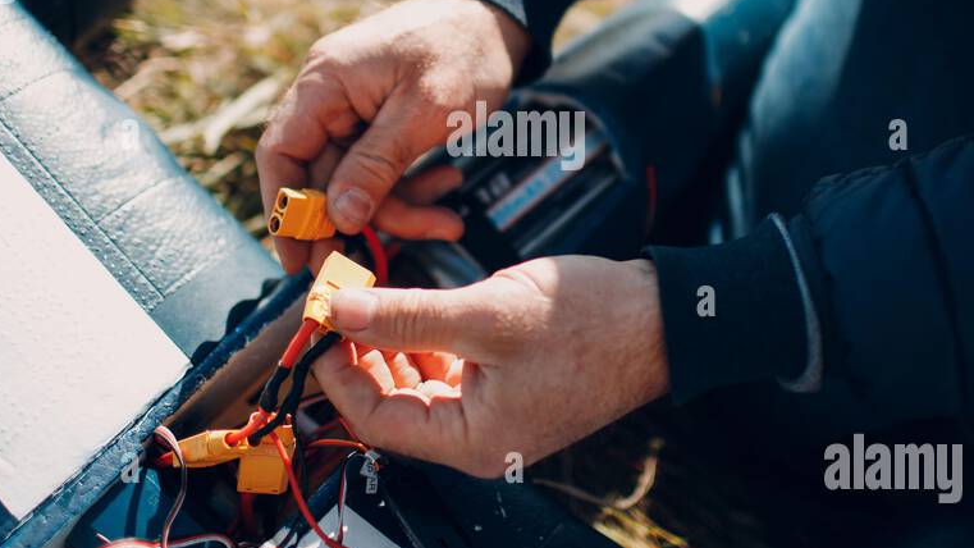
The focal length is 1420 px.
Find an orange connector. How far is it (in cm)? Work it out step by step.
Location: (247, 455)
Edges: (178, 443), (283, 467)
Apparent span = √((283 - 178)² + (467 - 443)²) = 108 px
Actual span ≈ 3.8 cm
Depth = focal length · actual span / apparent span = 1420 · 3.8 / 108 = 50.0 cm
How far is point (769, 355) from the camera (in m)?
0.523
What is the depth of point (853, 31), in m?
0.709
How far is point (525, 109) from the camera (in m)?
0.656
